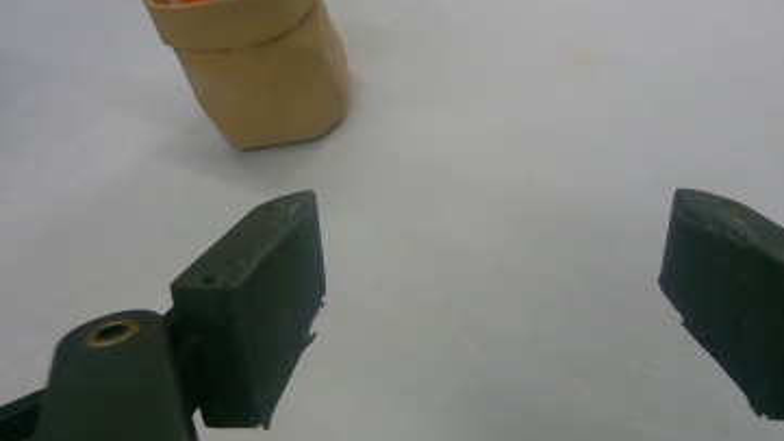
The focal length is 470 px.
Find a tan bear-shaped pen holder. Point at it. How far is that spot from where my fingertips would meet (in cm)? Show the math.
Where the fingertips would meet: at (497, 249), depth ≈ 11.2 cm
Tan bear-shaped pen holder: at (255, 42), depth ≈ 18.9 cm
Forward = object depth − fingertip depth = 18.9 − 11.2 = 7.7 cm
Right of the fingertips ≈ -9.1 cm
Down from the fingertips ≈ -7.8 cm
Straight-line distance = √(forward² + right² + down²) = √(7.7² + (-9.1)² + (-7.8)²) = 14.2 cm
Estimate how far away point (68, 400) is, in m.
0.053
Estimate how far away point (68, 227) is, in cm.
21.3
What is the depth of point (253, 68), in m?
0.198
